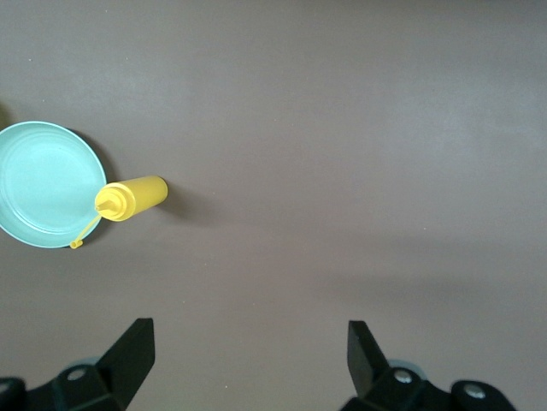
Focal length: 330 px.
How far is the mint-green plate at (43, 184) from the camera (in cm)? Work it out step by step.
Actual size ≈ 19.7 cm
Opposite edges: (53, 124), (53, 247)
Apparent size = 247 − 124 = 123 px
Distance from the camera = focal length × actual size ÷ apparent size = 330 × 19.7 ÷ 123 = 52.9 cm
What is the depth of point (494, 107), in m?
0.51
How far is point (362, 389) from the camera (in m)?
0.12
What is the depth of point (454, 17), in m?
0.49
